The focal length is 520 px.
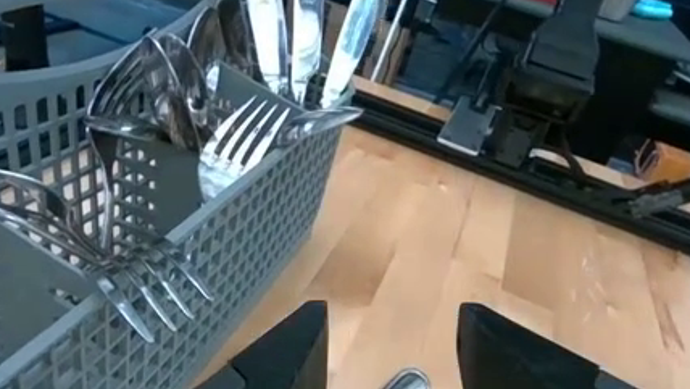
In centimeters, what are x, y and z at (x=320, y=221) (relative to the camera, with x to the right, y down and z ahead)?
(-2.2, 2.4, 45.7)

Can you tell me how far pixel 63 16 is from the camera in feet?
9.76

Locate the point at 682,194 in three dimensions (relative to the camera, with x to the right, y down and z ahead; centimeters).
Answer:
(35.3, 0.1, 55.5)

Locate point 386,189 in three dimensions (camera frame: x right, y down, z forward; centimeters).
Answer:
(4.1, -0.4, 53.6)

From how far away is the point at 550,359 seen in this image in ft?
0.25

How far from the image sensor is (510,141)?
60.0 centimetres

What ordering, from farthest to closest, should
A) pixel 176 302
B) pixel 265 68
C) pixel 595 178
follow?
pixel 595 178 > pixel 265 68 > pixel 176 302

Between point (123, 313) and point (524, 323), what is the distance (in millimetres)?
324

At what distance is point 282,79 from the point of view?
0.33 m

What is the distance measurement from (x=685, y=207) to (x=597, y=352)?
357 mm

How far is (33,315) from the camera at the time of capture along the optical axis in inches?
7.61

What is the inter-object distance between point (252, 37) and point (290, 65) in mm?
28

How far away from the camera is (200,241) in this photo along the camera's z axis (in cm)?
21.5

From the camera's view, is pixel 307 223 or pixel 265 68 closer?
pixel 265 68

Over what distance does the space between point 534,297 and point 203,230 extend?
324mm

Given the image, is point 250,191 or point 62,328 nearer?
point 62,328

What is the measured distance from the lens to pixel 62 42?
2.66m

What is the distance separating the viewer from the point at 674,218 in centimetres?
60.1

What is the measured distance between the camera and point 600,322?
435 mm

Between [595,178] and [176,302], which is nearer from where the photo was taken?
[176,302]

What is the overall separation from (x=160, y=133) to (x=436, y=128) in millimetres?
461

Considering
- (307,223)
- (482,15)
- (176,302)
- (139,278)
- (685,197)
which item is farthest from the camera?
(482,15)

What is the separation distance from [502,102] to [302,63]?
0.34 meters
